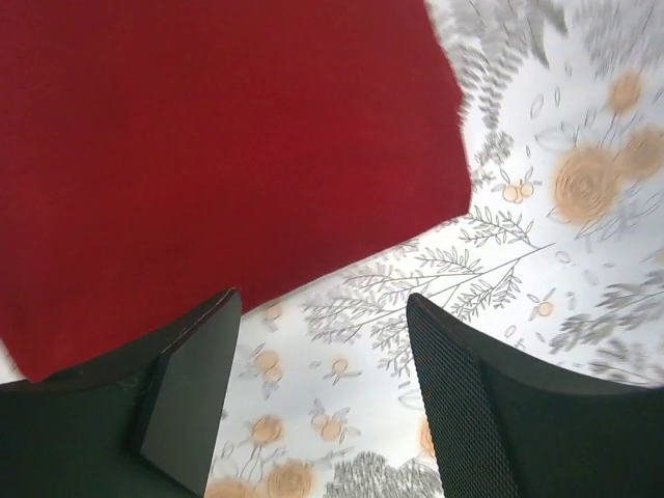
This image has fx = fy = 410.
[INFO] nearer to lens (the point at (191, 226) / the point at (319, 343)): the point at (191, 226)
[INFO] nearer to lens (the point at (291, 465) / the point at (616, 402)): the point at (616, 402)
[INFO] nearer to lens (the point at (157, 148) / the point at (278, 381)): the point at (157, 148)
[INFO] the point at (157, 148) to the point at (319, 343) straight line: 13.3 centimetres
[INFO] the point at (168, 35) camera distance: 17.6 centimetres
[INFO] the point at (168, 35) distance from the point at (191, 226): 8.4 centimetres
